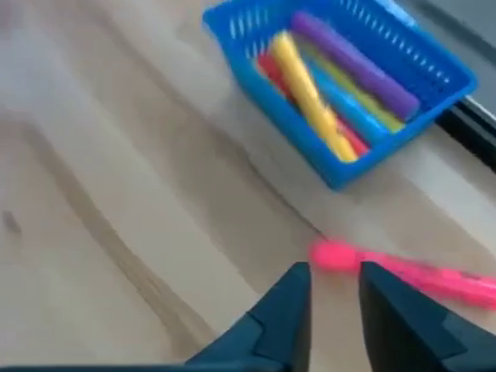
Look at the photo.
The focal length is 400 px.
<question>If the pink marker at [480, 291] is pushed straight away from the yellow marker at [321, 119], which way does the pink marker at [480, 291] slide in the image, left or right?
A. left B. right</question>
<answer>B.</answer>
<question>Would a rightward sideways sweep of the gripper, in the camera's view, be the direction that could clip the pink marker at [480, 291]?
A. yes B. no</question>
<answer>A.</answer>
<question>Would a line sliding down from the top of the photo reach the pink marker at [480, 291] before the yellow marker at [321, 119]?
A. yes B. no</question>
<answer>B.</answer>
